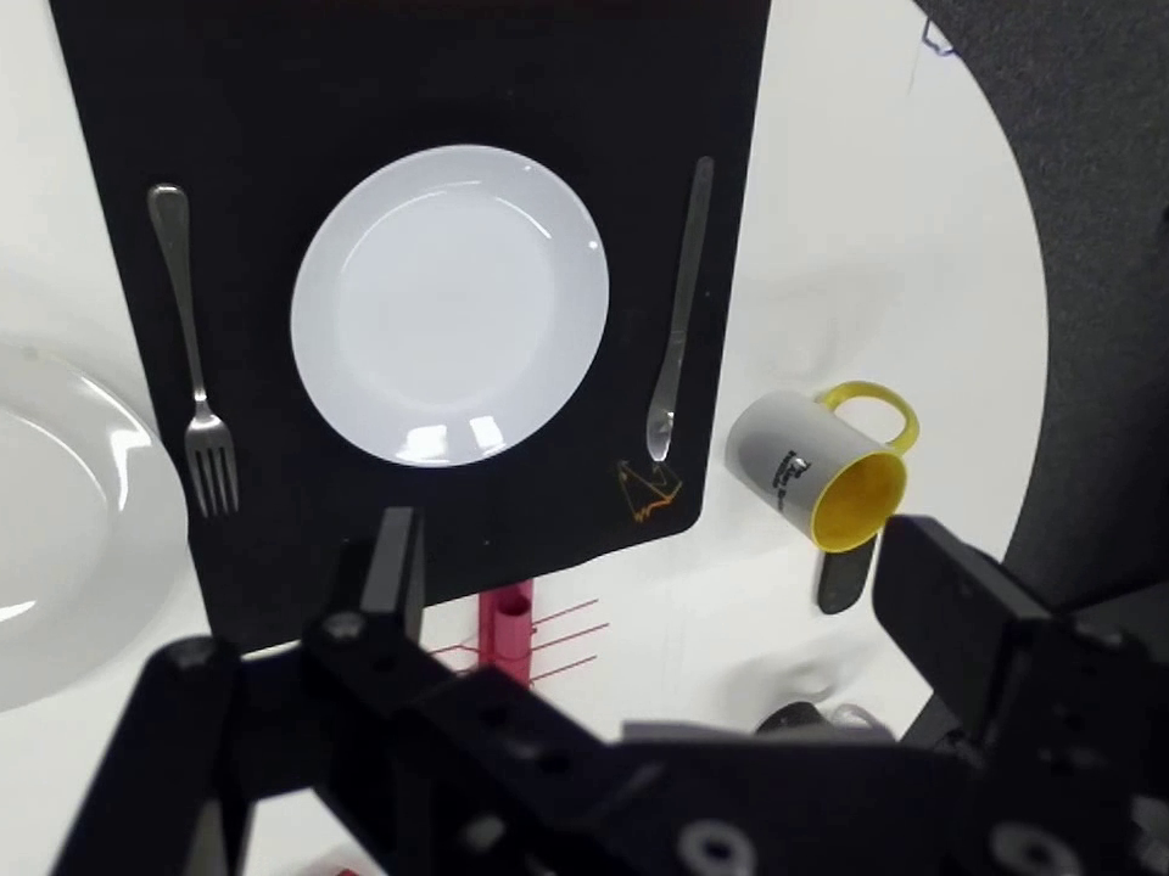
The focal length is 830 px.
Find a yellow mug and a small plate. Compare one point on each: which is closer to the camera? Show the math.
Yellow mug: pixel (828, 476), depth ≈ 54.8 cm
Small plate: pixel (449, 308), depth ≈ 48.2 cm
Depths: 48.2 < 54.8
Answer: small plate
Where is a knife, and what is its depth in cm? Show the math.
Pixel: (660, 411)
Edge pixels: (653, 460), (705, 156)
Apparent size = √((705 - 653)² + (460 - 156)²) = 308 px
True size ≈ 21.1 cm
Distance = focal length · true size / apparent size = 830 · 21.1 / 308 = 56.9 cm
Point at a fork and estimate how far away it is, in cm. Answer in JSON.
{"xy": [211, 451], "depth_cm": 47.3}
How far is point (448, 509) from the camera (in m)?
0.555
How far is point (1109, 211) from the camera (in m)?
1.787
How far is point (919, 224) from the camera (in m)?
0.595
